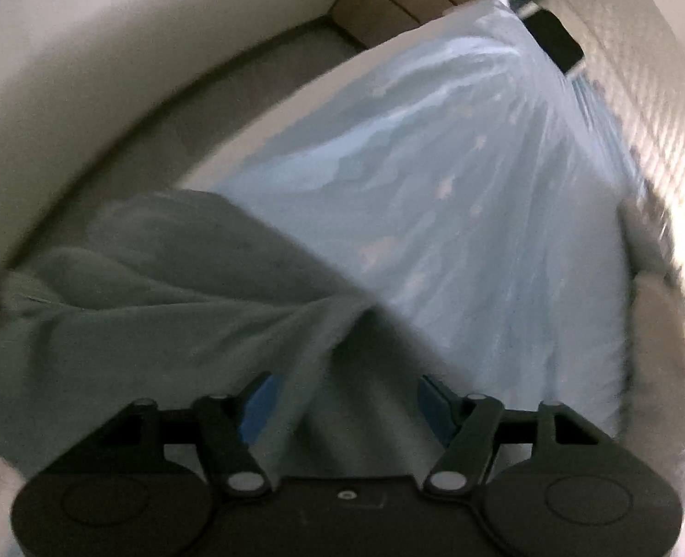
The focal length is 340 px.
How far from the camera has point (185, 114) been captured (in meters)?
0.796

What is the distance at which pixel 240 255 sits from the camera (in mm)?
250

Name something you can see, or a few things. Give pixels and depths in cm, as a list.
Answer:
- grey-green garment (154, 306): 20.0 cm
- cardboard box (385, 7): 88.9 cm
- light blue sheet (431, 167): 36.8 cm

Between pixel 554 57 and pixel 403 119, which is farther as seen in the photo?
pixel 554 57

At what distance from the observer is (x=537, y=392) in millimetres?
389

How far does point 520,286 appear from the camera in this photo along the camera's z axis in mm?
400

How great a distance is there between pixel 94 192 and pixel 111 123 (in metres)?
0.181

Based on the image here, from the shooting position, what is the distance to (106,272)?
199 millimetres

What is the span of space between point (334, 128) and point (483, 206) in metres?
0.209

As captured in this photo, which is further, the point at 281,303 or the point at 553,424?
the point at 281,303

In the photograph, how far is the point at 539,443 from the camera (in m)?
0.066

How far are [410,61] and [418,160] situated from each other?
0.547ft

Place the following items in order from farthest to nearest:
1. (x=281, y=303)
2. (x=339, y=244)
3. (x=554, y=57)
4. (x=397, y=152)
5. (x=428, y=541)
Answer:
(x=554, y=57) > (x=397, y=152) > (x=339, y=244) > (x=281, y=303) > (x=428, y=541)

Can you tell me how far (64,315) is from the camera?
17.6 centimetres

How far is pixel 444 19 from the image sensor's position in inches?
21.23

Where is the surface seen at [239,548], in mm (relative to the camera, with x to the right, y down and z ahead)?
(-16, 41, 39)

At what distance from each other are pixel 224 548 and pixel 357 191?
0.997ft

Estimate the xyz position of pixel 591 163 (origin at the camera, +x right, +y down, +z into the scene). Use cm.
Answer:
(62.8, -30.2, 66.0)
